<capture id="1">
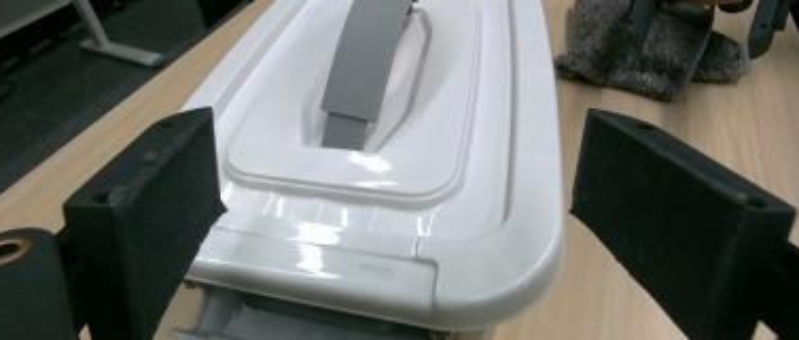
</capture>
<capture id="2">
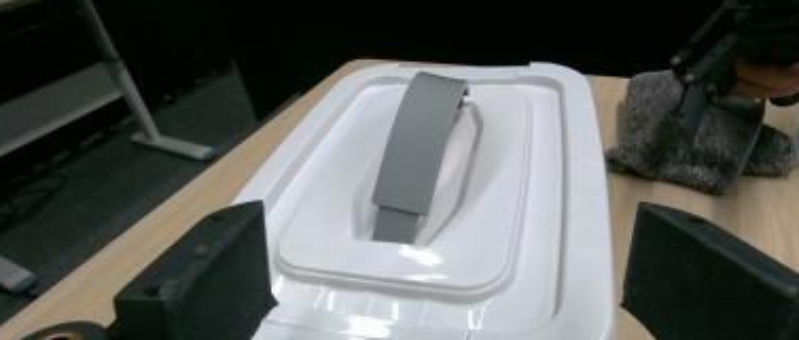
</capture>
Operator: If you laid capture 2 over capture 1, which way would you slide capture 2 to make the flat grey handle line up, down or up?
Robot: Up
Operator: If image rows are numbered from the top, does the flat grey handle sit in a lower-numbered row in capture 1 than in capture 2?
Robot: Yes
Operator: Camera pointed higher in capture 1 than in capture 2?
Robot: No
